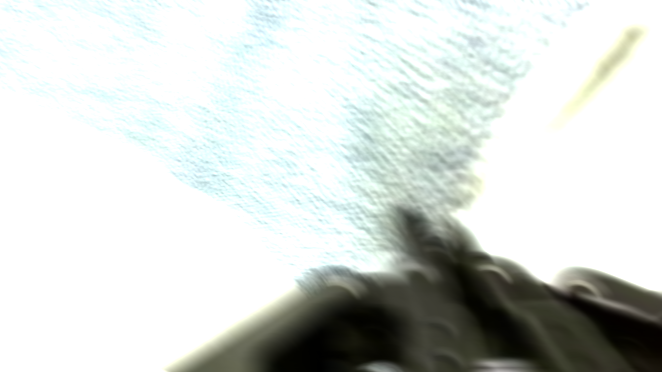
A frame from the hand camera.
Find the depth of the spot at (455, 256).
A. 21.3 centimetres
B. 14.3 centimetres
B.
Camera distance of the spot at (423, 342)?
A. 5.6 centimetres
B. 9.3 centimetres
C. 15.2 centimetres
B.
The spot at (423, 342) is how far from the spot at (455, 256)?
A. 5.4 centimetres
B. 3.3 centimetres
A.
